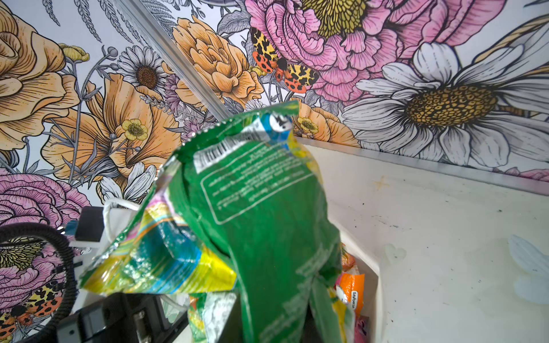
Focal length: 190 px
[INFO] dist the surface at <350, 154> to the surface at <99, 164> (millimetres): 643
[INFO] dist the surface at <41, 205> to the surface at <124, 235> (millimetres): 589
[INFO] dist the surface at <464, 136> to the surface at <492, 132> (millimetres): 31
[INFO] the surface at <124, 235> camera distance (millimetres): 83
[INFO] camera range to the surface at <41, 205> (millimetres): 444
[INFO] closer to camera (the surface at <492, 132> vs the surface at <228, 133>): surface at <228, 133>
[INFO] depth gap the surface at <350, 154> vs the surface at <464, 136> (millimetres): 162
